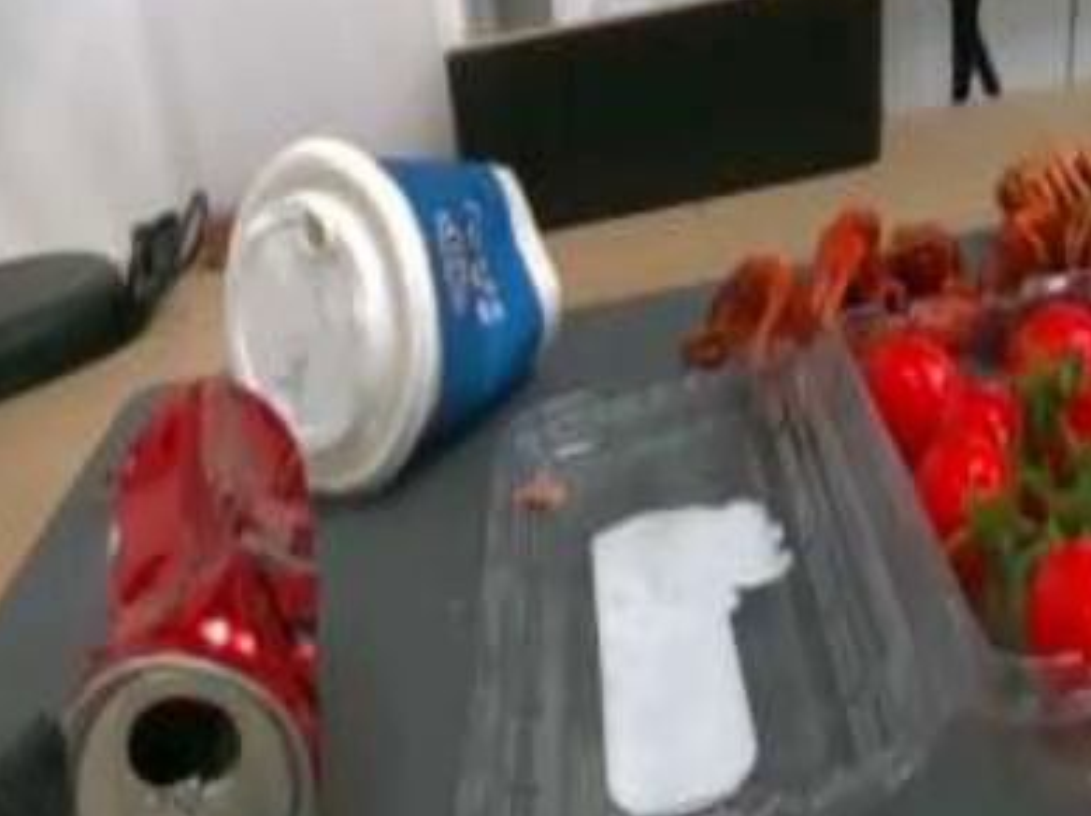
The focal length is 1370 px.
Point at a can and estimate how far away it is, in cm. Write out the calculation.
Pixel: (197, 713)
Edge pixels: (93, 665), (318, 665)
Apparent span = 318 - 93 = 225 px
Actual span ≈ 4.8 cm
Distance = focal length · actual span / apparent span = 1370 · 4.8 / 225 = 29.2 cm
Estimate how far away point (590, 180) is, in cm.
72.7
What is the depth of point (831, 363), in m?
0.41
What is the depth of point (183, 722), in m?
0.29
